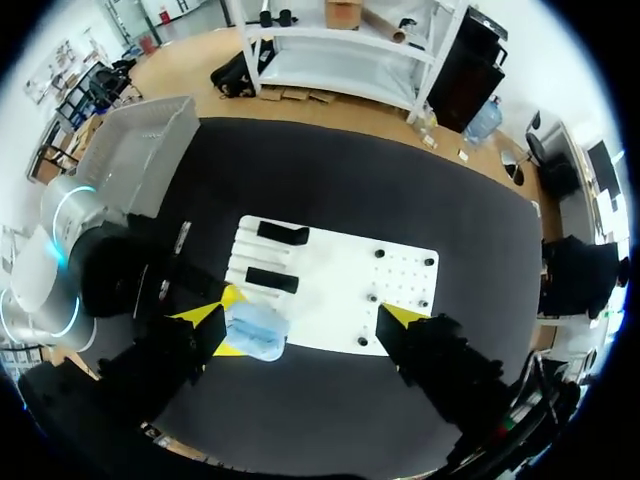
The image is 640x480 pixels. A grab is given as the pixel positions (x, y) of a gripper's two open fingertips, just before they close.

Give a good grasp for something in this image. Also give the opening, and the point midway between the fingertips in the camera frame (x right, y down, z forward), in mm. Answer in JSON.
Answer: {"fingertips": [[281, 251], [288, 222]], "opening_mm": 42, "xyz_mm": [-30, 5, 281]}

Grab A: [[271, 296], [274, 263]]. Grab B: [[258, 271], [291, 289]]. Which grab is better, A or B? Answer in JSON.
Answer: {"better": "A", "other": "too_narrow"}

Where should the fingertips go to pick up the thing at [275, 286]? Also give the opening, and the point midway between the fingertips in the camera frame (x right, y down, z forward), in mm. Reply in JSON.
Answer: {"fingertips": [[271, 295], [278, 264]], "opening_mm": 42, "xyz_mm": [-43, 61, 268]}

